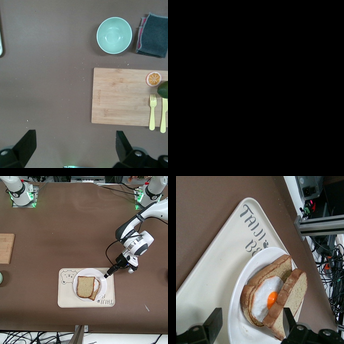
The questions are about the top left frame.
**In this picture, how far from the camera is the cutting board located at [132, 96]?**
Around 53.8 cm.

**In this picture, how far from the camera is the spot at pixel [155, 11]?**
Around 47.6 cm.

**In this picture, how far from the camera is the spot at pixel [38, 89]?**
Around 57.9 cm.

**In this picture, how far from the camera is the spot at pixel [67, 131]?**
Around 61.4 cm.

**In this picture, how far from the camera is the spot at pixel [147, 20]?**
Around 46.9 cm.

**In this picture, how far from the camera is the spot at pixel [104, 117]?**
Around 56.9 cm.

